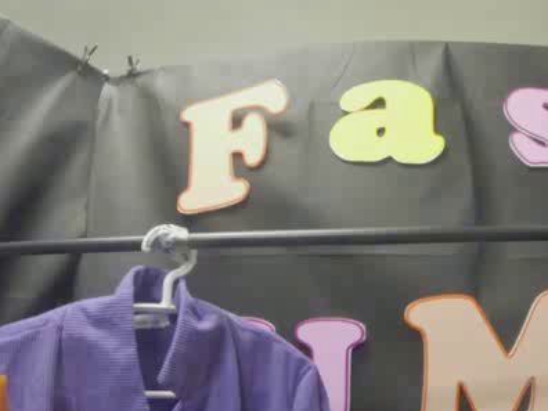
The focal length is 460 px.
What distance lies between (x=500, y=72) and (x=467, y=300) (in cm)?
63.8

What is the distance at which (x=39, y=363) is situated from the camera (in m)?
0.318

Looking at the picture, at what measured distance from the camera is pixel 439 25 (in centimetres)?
134.8

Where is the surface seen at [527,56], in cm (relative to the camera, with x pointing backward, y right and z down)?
(-93.4, 62.0, -45.5)

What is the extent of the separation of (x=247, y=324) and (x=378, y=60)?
0.826m

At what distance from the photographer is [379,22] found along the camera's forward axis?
1.500m

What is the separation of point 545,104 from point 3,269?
1.175 metres

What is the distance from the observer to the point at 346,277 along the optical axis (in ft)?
2.473

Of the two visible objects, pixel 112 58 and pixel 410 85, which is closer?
pixel 410 85

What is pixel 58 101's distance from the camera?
953 mm

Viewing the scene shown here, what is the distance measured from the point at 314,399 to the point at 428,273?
0.369 m

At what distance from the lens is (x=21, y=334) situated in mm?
327

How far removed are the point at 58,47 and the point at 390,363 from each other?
1121 millimetres

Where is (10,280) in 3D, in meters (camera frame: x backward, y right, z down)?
(-0.702, -0.484, 0.135)

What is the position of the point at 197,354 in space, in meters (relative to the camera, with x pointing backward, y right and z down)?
(-0.375, -0.071, 0.151)

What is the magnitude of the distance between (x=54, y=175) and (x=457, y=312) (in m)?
0.844

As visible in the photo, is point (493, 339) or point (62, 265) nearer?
point (493, 339)

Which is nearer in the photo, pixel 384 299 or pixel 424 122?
pixel 384 299

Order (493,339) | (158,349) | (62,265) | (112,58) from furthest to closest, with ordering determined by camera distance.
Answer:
(112,58)
(62,265)
(493,339)
(158,349)

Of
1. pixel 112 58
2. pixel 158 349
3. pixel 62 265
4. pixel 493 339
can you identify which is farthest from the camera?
pixel 112 58

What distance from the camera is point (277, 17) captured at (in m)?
1.642

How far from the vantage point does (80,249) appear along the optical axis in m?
0.457

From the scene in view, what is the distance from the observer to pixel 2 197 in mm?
742
